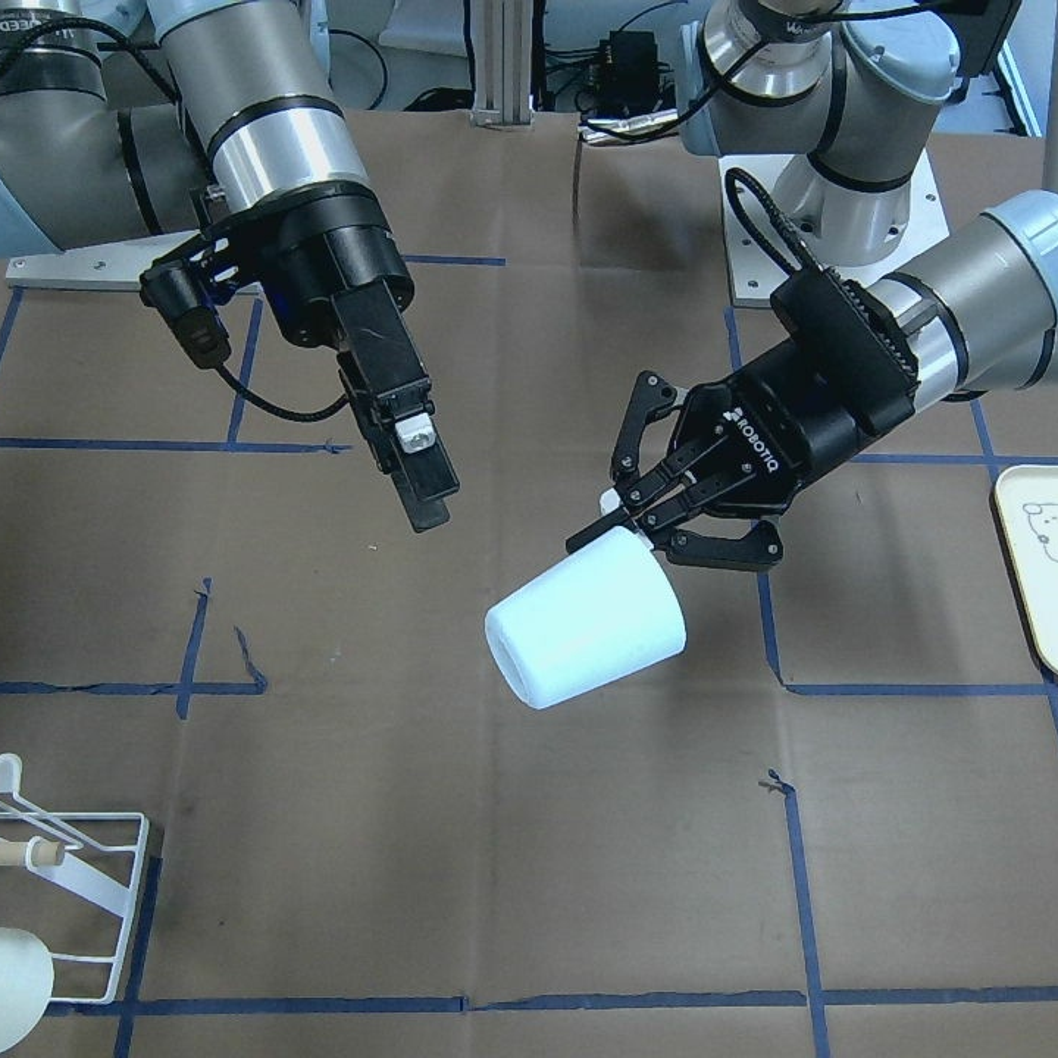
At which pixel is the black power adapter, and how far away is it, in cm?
(634, 77), 221.8 cm
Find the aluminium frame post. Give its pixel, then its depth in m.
(503, 30), 1.093 m
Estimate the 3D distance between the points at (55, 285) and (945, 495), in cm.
90.9
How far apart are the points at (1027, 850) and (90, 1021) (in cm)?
70.6
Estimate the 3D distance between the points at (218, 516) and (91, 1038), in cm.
42.6
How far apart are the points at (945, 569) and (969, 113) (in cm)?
173.2
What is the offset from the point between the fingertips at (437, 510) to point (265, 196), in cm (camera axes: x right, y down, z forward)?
-8.4, -15.9, -2.2
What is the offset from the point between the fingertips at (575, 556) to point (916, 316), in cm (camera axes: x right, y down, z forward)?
17.5, -12.3, -2.2
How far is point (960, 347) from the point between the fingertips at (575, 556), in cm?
23.3
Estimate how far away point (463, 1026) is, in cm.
72.4
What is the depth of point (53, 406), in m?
0.98
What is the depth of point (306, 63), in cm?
53.9
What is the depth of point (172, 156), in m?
0.61
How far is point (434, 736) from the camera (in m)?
0.83
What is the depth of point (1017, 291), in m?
0.55
